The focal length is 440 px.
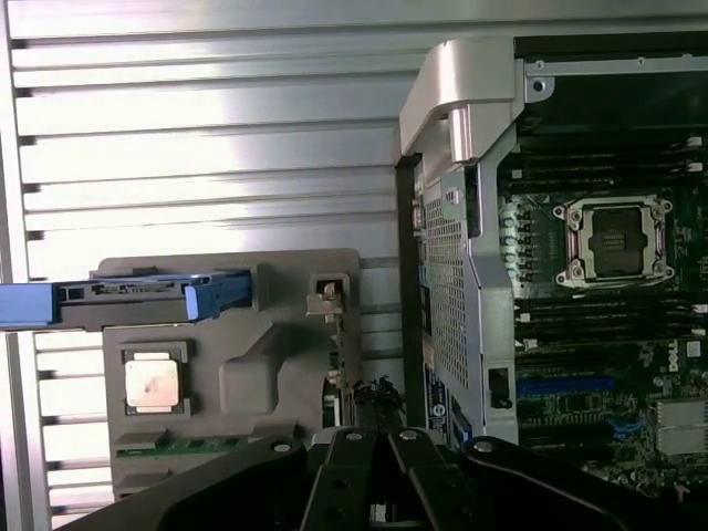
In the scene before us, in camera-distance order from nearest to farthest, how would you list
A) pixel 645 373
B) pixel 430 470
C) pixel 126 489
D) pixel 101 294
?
pixel 430 470, pixel 101 294, pixel 126 489, pixel 645 373

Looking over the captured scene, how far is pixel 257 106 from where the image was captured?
369 mm

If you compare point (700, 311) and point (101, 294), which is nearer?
point (101, 294)

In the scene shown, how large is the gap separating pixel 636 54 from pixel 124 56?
37.4 cm

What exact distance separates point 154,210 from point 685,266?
0.454 meters

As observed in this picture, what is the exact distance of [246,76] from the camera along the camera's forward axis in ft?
1.206

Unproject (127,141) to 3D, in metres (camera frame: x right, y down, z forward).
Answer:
(-0.192, -0.110, 0.368)

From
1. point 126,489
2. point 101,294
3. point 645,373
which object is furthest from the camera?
point 645,373

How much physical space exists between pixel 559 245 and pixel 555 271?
22mm

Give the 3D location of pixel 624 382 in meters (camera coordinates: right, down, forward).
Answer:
(0.231, 0.095, 0.367)

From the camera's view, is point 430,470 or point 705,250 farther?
point 705,250

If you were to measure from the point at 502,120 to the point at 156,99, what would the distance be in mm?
296

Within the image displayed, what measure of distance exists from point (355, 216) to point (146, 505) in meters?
0.311

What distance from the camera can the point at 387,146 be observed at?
372 millimetres

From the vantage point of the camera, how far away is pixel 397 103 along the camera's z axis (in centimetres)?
37.0

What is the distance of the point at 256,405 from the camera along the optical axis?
23.0 centimetres

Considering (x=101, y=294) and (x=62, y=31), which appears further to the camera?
(x=62, y=31)

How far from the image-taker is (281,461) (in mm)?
96

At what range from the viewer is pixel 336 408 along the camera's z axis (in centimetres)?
29.8

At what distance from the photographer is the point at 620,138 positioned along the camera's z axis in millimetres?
354

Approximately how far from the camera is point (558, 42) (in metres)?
0.206

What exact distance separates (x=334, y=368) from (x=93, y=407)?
8.96 inches

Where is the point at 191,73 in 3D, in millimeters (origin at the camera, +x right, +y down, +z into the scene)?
(-137, -167, 366)
